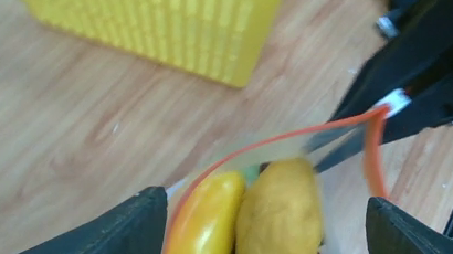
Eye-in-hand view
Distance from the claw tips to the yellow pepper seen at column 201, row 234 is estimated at 146 mm.
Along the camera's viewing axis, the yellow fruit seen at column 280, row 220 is 263 mm out.
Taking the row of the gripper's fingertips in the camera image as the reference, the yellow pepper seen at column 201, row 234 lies below it.
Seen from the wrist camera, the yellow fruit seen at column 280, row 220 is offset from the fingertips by 8 mm to the right.
